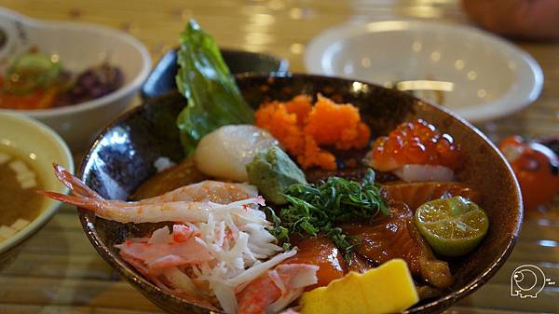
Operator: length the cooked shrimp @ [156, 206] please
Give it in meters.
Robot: 0.088 m
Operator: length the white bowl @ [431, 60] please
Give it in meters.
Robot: 0.156 m
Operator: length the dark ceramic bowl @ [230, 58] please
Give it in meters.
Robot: 0.083 m
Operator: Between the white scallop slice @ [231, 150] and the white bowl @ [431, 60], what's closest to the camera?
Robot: the white scallop slice
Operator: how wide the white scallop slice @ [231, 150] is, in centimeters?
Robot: 3.8 cm
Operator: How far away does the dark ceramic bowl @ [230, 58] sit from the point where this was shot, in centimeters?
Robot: 51.5 cm
